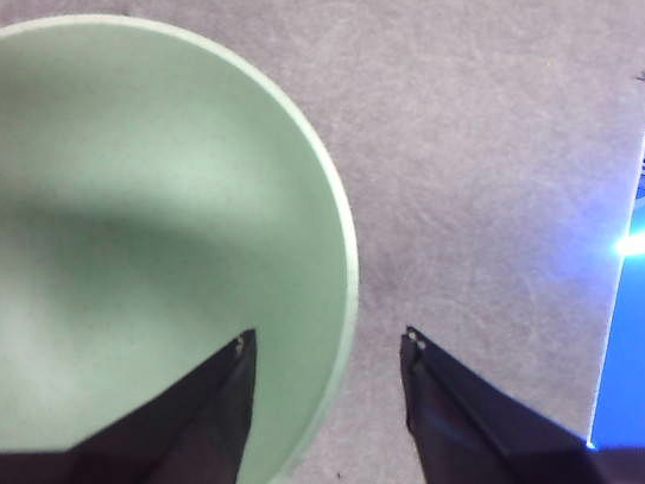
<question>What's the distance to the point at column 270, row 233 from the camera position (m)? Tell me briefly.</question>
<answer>It's roughly 0.203 meters from the lens.</answer>
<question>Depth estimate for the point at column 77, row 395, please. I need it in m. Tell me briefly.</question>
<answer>It's 0.213 meters away.</answer>
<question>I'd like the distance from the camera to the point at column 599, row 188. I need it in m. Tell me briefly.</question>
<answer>I'd estimate 0.256 meters.</answer>
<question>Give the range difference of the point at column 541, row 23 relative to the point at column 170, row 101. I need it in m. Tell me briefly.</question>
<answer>0.079 meters behind.</answer>
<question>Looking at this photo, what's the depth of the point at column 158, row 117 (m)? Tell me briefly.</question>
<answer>0.191 meters from the camera.</answer>
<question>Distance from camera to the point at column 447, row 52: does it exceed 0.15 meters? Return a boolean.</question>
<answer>True</answer>
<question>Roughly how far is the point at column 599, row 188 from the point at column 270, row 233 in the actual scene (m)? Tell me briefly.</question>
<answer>Somewhere around 0.162 meters.</answer>
